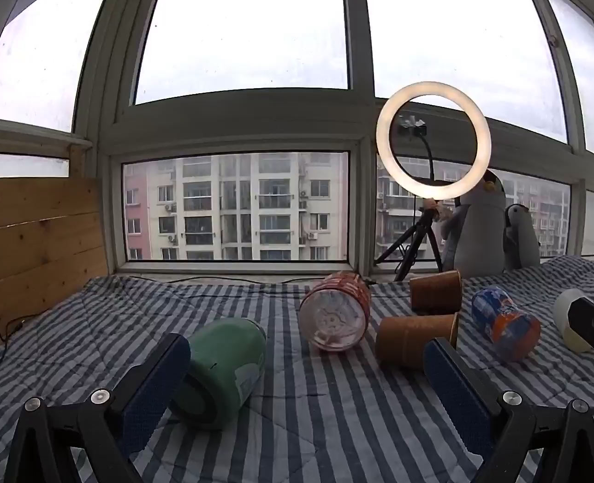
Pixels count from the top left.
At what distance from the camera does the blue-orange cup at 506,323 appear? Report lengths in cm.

approx. 25 cm

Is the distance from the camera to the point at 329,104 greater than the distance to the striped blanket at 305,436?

yes

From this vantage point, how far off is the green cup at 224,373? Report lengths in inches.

approx. 7 in

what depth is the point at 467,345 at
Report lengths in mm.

approx. 302 mm

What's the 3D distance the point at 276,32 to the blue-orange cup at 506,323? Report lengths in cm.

approx. 78 cm

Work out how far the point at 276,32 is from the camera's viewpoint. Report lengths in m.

approx. 0.59 m

